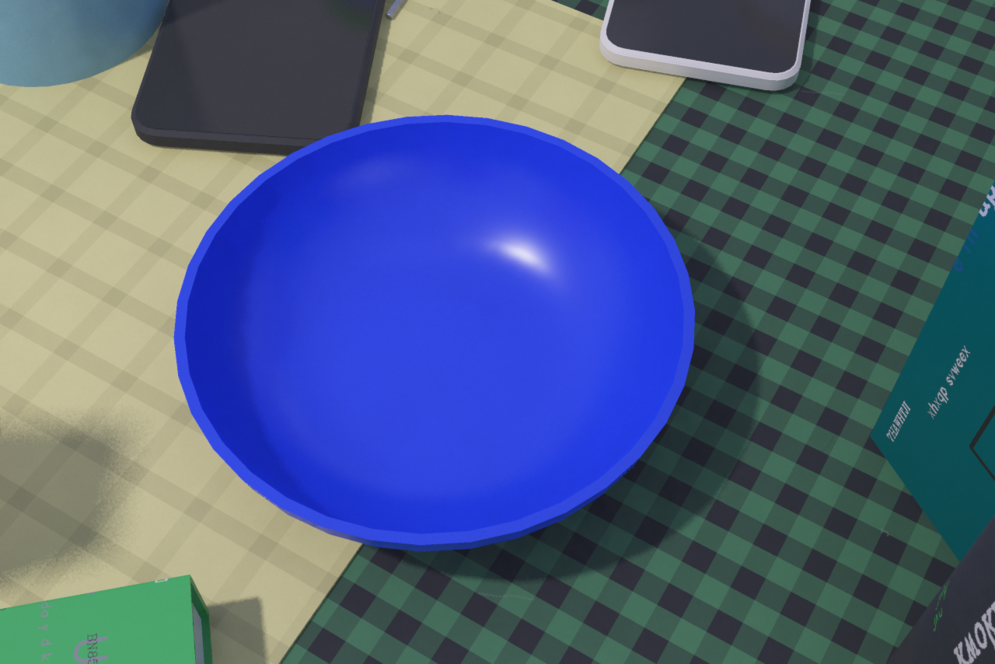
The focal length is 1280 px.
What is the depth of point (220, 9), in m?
0.462
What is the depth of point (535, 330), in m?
0.389
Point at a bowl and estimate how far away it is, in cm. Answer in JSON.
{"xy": [434, 332], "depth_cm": 38.9}
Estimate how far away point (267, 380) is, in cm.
37.2
